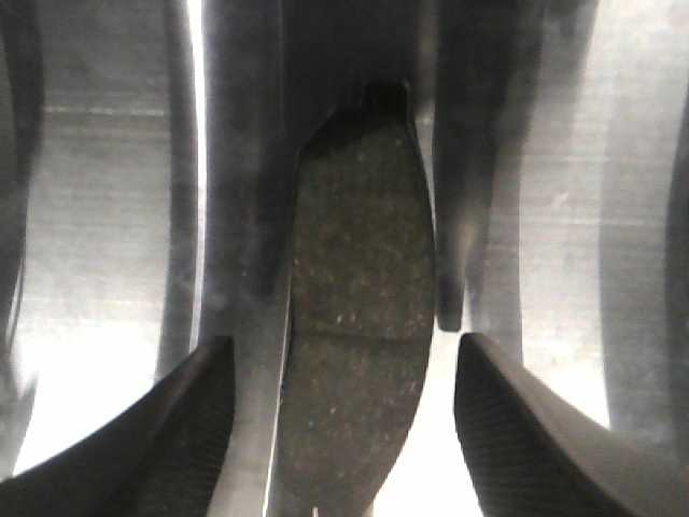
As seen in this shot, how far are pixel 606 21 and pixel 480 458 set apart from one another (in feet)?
0.34

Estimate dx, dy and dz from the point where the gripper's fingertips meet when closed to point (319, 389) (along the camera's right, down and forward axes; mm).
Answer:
(-6, 4, 2)

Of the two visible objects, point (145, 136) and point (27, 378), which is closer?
point (145, 136)

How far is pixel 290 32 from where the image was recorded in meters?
0.13

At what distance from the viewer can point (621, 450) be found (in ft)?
0.24

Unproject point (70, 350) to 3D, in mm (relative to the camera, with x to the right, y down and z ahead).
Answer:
(-83, 33, 164)

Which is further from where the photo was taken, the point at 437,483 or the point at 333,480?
the point at 437,483

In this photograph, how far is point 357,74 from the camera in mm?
135

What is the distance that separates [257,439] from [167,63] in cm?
11.6

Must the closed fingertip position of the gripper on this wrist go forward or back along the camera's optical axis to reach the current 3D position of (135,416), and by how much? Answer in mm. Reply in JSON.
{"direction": "back", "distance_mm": 37}

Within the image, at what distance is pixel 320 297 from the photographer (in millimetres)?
117

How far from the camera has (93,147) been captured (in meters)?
0.14

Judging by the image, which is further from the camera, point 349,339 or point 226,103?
point 226,103

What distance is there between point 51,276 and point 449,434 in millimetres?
128

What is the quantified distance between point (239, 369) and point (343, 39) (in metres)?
0.10

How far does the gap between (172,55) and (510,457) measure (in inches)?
4.70

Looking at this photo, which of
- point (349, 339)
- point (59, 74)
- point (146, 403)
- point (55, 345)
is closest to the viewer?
point (146, 403)

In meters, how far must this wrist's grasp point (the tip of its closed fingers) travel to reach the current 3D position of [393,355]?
0.01

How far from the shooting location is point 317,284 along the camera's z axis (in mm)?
116

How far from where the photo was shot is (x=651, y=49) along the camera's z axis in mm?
130

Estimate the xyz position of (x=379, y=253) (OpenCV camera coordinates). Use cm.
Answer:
(0.7, 0.3, 11.0)

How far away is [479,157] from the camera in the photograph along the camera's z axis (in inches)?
5.42

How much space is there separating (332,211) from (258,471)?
4.30 inches

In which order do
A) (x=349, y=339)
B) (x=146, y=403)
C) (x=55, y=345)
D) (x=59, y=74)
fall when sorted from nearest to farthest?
(x=146, y=403)
(x=349, y=339)
(x=59, y=74)
(x=55, y=345)

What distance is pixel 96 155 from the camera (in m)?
0.14

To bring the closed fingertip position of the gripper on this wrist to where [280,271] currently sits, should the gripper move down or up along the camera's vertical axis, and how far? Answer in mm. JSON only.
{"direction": "up", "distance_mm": 21}

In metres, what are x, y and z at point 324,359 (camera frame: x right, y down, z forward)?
(-0.004, 0.026, 0.117)
